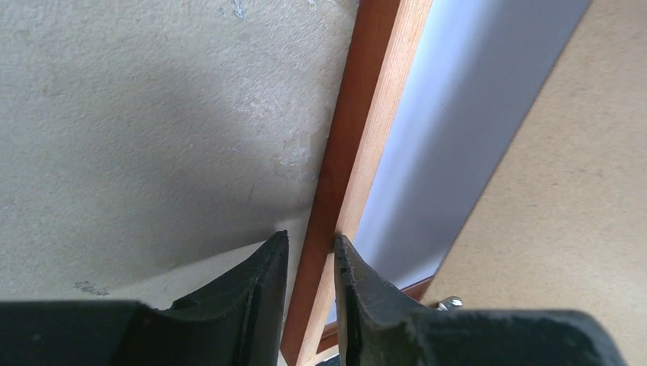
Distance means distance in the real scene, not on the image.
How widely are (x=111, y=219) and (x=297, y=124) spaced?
7.2cm

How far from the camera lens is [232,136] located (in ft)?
0.37

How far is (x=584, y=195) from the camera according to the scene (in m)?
0.12

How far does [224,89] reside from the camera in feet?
0.34

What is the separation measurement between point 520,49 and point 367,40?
11.5 centimetres

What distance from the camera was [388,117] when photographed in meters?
0.12

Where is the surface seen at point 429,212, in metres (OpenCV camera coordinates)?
(0.069, 0.018, 0.223)

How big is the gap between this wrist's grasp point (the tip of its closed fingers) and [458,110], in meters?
0.11

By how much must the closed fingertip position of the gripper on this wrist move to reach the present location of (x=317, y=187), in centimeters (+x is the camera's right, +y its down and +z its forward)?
(0.3, -2.4, 0.2)

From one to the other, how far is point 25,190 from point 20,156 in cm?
1.0

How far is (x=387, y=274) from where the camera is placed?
0.24 meters

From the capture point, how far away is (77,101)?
8.5 centimetres

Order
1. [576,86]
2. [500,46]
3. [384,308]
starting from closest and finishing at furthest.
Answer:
[384,308] < [576,86] < [500,46]

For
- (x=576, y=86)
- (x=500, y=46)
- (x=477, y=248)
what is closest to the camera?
(x=576, y=86)

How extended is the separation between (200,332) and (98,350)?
15mm

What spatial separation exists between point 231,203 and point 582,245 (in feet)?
0.44

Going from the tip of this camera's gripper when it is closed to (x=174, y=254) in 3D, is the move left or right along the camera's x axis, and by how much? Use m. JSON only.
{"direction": "left", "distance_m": 0.052}

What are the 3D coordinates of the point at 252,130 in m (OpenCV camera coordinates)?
(-0.027, -0.020, 0.117)

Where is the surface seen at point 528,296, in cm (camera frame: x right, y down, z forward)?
(8.3, 4.6, 13.6)

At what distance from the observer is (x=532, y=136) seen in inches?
4.44

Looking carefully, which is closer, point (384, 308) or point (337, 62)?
point (384, 308)

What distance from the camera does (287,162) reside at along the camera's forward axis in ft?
0.44

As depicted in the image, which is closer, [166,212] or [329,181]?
[166,212]

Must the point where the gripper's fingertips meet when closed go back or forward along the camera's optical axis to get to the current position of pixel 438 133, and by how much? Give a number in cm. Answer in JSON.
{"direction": "forward", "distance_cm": 2.9}

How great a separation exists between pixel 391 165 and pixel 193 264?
10.4 cm

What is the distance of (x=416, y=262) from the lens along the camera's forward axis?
259 mm

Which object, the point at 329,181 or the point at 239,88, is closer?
the point at 239,88
